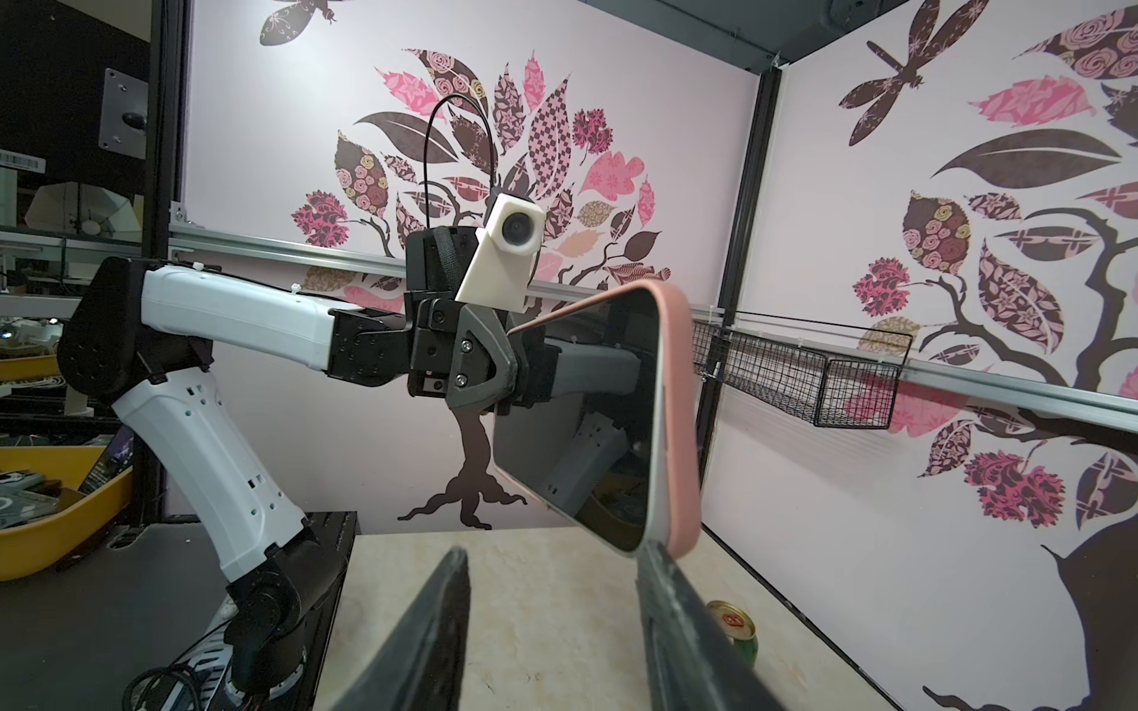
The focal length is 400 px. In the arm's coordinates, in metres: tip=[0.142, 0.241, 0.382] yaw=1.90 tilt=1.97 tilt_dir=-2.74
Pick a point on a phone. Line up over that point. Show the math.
Phone: at (591, 419)
Where the gripper would land: below the image
Error right in the image ≈ 0.007 m
Error up in the image ≈ 0.040 m
Image right, in the arm's axes = (cos(yaw), sin(yaw)) = (cos(1.90), sin(1.90)) = (-0.323, 0.946)
Image up, in the arm's axes = (-sin(yaw), cos(yaw)) = (-0.946, -0.323)
Move = error right × image right + error up × image up = 0.007 × (-0.323, 0.946) + 0.040 × (-0.946, -0.323) = (-0.040, -0.006) m
Goal = tip + move = (0.142, 0.241) + (-0.040, -0.006) = (0.102, 0.235) m
Length of the move = √((-0.040)² + (-0.006)²) = 0.040 m
Lined up to begin with (within 0.02 m)? 0.040 ≥ 0.02, so no
